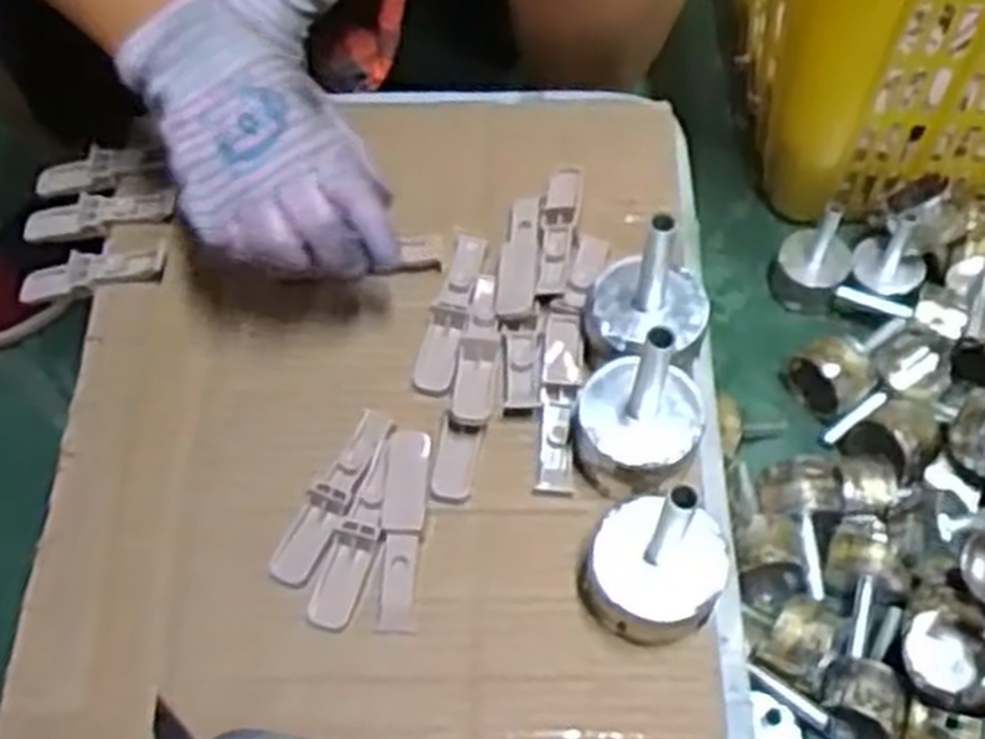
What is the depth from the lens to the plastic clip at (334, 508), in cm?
54.6
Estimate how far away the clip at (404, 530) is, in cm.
53.6
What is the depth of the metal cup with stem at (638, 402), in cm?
52.1
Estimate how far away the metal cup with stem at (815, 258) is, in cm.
94.6
